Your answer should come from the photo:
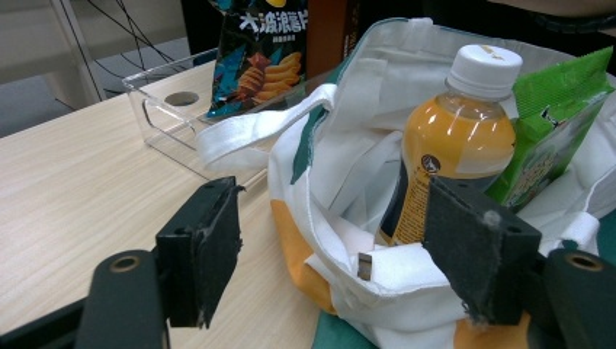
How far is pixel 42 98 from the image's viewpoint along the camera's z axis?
1.77m

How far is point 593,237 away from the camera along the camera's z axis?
0.16 meters

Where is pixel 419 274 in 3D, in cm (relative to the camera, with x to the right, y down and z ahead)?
(6.3, 5.7, 18.0)

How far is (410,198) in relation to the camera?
0.665ft

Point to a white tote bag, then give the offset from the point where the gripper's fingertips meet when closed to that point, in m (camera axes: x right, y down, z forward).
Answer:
(349,167), offset (0.034, -0.015, 0.220)

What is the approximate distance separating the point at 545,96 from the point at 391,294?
0.14 m

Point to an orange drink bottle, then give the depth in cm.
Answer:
(455, 137), 16.4 cm

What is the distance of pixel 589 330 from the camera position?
47 mm

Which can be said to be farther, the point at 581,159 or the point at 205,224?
the point at 581,159

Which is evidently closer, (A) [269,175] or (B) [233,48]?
(A) [269,175]

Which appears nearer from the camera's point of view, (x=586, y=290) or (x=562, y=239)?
(x=586, y=290)

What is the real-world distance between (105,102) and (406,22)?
0.42m

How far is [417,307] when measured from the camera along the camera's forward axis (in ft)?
0.57

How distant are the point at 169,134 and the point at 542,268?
39.4 centimetres

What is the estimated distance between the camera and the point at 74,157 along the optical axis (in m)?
0.35

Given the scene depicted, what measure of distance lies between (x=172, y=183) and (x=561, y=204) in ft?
1.10

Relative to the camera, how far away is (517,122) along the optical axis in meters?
0.17

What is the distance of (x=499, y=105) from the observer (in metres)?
0.16

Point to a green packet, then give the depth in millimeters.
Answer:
[558,131], 181 millimeters

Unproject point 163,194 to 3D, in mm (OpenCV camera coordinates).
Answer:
(-142, 19, 309)
